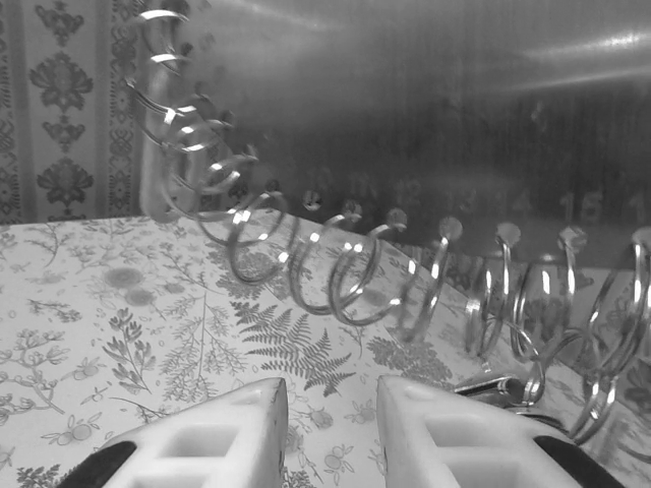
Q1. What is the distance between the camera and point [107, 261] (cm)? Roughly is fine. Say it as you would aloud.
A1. Forty-six centimetres

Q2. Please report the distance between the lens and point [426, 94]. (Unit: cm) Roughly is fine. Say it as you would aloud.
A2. Seven centimetres

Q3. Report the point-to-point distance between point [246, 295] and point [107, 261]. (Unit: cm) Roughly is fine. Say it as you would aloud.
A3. Seventeen centimetres

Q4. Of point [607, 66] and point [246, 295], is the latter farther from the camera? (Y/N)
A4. Y

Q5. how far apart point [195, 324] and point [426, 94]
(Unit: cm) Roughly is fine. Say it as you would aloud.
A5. Thirty-eight centimetres

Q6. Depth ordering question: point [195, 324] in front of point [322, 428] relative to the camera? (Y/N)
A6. N

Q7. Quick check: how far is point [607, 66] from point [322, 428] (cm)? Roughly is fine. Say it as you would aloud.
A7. Thirty-three centimetres

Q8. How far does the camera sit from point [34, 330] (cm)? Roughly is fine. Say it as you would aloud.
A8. Thirty-four centimetres

